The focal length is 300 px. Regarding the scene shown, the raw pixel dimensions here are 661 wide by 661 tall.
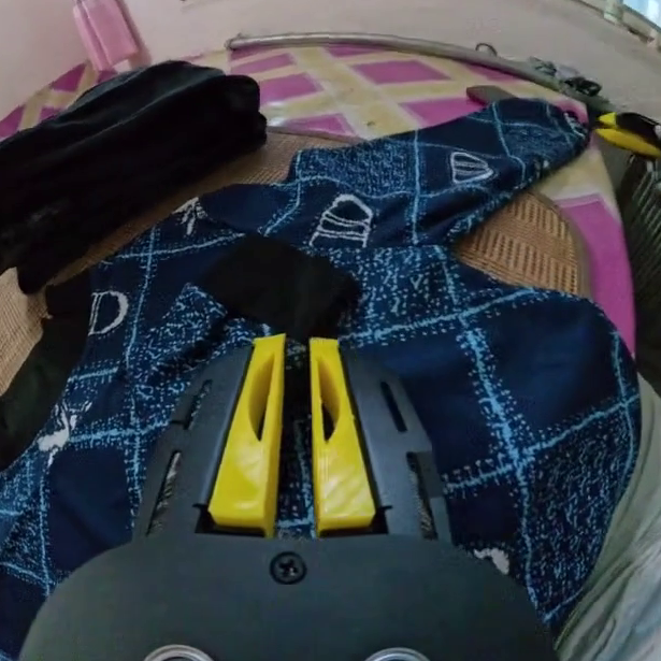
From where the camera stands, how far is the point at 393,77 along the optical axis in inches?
19.77

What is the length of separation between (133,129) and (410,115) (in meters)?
0.39

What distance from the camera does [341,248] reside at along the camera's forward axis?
0.827 ft

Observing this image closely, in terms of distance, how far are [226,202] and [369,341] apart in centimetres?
21.6

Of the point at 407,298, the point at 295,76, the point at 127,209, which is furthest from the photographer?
the point at 295,76

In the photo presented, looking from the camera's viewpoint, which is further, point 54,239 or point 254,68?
point 254,68

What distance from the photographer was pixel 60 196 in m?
0.23

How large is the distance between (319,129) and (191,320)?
0.35 meters

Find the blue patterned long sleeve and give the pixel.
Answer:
(477, 370)

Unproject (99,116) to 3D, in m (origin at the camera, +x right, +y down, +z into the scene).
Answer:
(-0.248, -0.242, 0.223)

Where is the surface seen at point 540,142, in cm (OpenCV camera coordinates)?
(31.1, -27.0, 33.4)

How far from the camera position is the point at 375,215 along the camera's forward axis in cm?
26.7

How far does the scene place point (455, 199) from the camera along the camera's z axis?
0.26 m

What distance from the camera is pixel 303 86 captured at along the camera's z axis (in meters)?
0.51

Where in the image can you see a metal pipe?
[381, 42]

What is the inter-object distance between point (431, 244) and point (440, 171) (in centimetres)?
12.5

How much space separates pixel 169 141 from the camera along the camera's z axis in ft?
0.92

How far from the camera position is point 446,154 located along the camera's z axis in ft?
1.05

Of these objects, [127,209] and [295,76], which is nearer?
[127,209]
